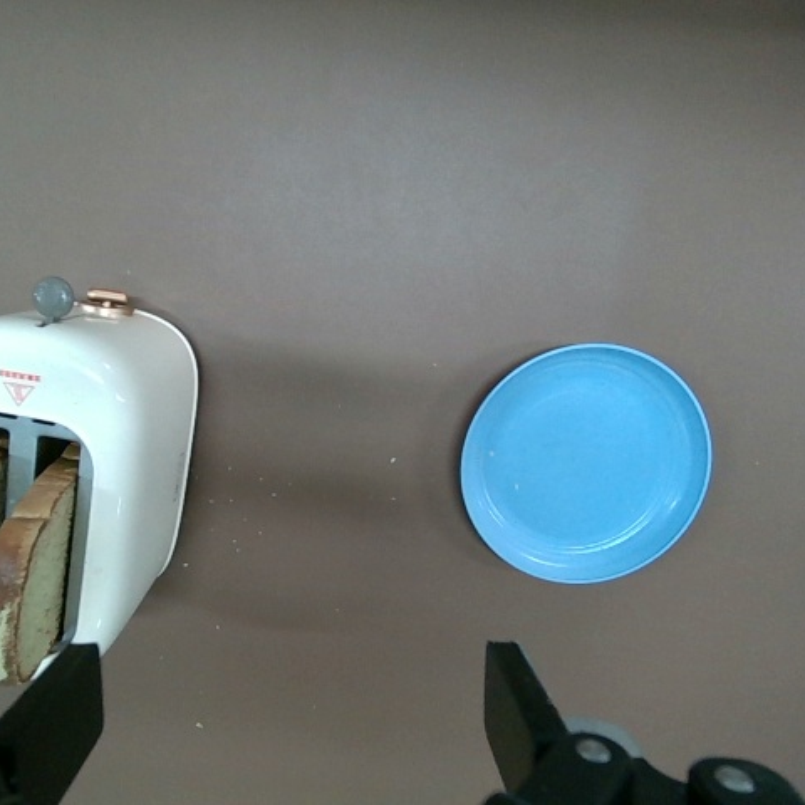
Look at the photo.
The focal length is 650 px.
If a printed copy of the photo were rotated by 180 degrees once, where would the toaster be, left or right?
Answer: Right
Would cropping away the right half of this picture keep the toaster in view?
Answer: Yes
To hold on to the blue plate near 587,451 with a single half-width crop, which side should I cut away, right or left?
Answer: Left
